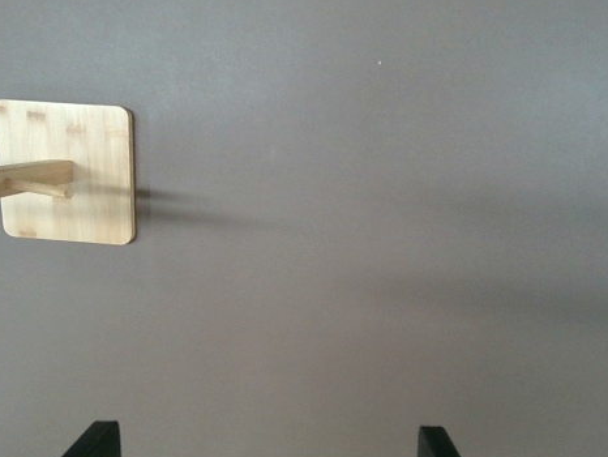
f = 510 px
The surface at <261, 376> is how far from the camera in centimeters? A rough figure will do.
64 centimetres
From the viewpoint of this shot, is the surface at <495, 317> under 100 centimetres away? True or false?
true
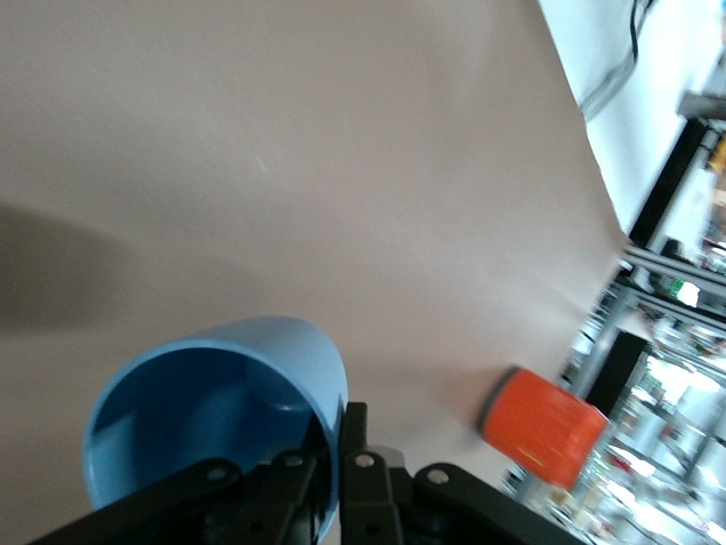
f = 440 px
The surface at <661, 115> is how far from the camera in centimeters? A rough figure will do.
104 centimetres
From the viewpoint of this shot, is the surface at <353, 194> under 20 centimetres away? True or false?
false
